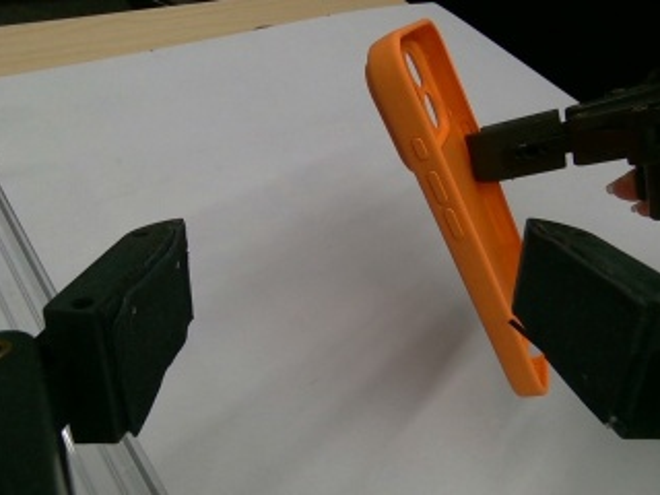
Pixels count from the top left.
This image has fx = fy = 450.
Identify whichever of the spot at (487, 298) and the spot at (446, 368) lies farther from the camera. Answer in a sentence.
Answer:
Looking at the spot at (487, 298) and the spot at (446, 368), the one further back is the spot at (446, 368).
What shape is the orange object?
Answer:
It is a long rectangle with rounded corners.
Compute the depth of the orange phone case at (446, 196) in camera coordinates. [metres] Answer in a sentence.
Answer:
The distance from the camera to the orange phone case at (446, 196) is 0.157 meters.
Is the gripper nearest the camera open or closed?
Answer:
The gripper is open.
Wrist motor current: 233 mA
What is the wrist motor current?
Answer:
The wrist motor current is 233 mA.
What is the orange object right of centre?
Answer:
It is a phone case.
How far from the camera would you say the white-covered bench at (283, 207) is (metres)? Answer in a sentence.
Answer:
From the viewpoint of this photo, the white-covered bench at (283, 207) is 0.301 meters away.
